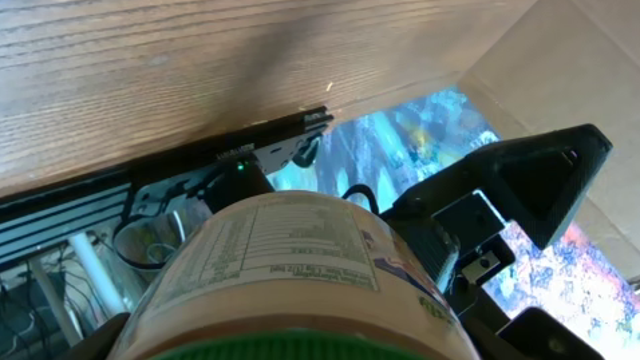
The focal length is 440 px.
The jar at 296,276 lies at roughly 70mm from the camera.
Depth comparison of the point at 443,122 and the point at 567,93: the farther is the point at 443,122.
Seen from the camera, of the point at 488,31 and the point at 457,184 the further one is the point at 488,31.
